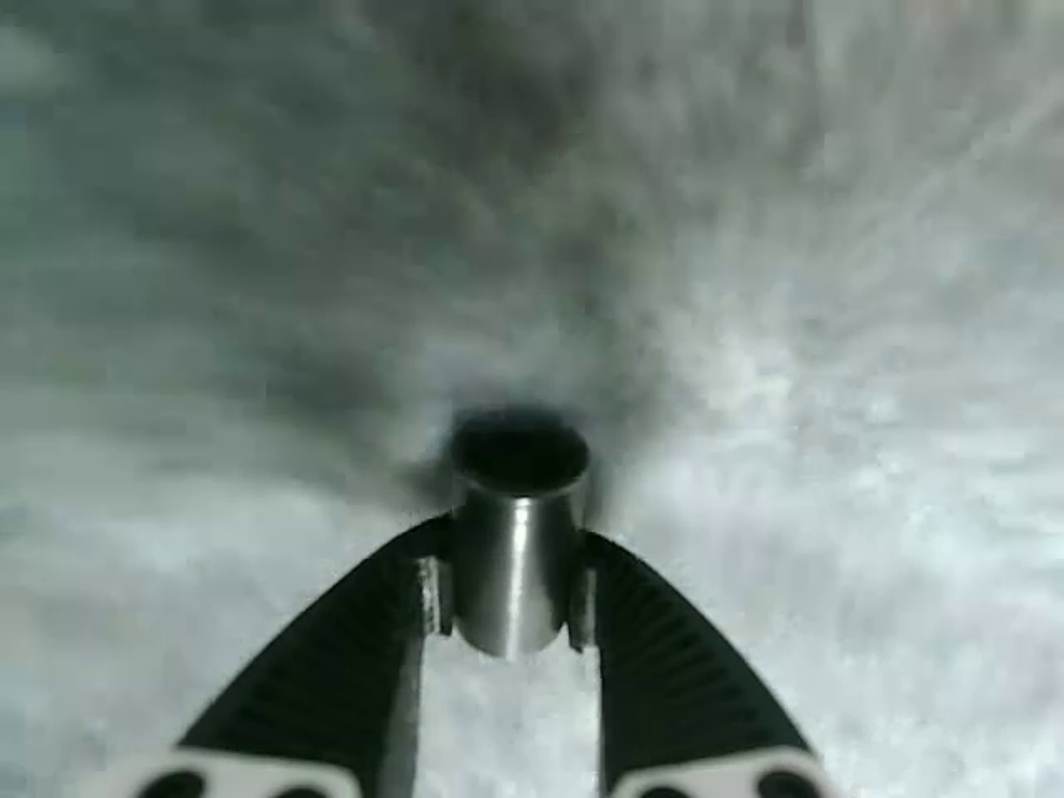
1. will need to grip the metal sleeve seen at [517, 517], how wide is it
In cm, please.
2.0 cm
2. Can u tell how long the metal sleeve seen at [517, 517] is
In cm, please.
Around 4.0 cm, longest side.
